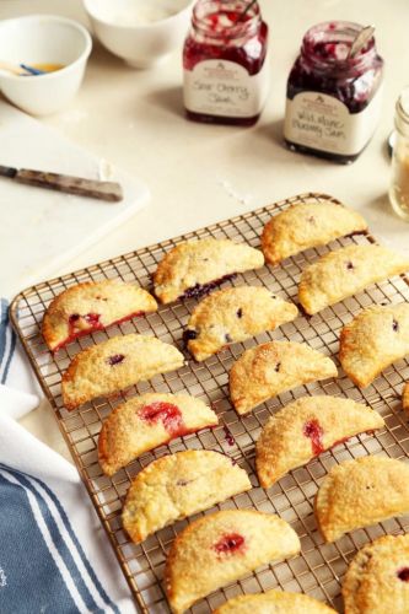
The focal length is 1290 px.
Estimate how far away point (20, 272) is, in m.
1.04
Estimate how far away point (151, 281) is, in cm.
102.5
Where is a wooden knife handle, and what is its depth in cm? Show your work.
Location: (71, 184)
Endpoints: (16, 174), (123, 195)
Apparent span = √((123 − 16)² + (195 − 174)²) = 109 px
True span ≈ 9.2 cm
Depth = focal length × true span ÷ apparent span = 1290 × 9.2 ÷ 109 = 108.9 cm
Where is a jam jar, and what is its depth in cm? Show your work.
Location: (333, 93)
Endpoints: (326, 157), (342, 21)
Apparent span = √((342 − 326)² + (157 − 21)²) = 137 px
True span ≈ 11.4 cm
Depth = focal length × true span ÷ apparent span = 1290 × 11.4 ÷ 137 = 107.3 cm
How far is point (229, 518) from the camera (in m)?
0.85
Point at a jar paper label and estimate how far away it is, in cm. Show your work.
Location: (329, 123)
Endpoints: (285, 119), (375, 127)
Apparent span = √((375 − 285)² + (127 − 119)²) = 90 px
True span ≈ 7.6 cm
Depth = focal length × true span ÷ apparent span = 1290 × 7.6 ÷ 90 = 108.9 cm
